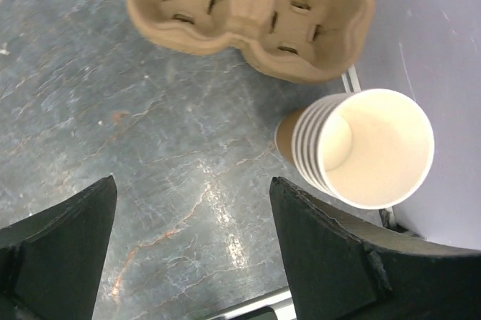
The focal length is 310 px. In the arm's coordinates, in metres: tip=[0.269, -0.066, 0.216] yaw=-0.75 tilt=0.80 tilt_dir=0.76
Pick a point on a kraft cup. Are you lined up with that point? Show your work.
Kraft cup: at (355, 140)
Spot straight below the gripper: (183, 146)
Gap right in the image: about 0.169 m
Gap up in the image: about 0.010 m
Image right, in the arm's axes = (cos(yaw), sin(yaw)) = (cos(-0.75), sin(-0.75)) = (0.732, -0.682)
Image up, in the arm's axes = (-sin(yaw), cos(yaw)) = (0.682, 0.732)
Move = gap right * image right + gap up * image up = 0.169 * (0.732, -0.682) + 0.010 * (0.682, 0.732) = (0.131, -0.108) m
New position = tip + move = (0.269, -0.066) + (0.131, -0.108) = (0.400, -0.174) m
Distance to move = sqrt(0.131^2 + (-0.108)^2) = 0.170 m
Lined up (within 0.02 m)? 0.170 >= 0.02, so no
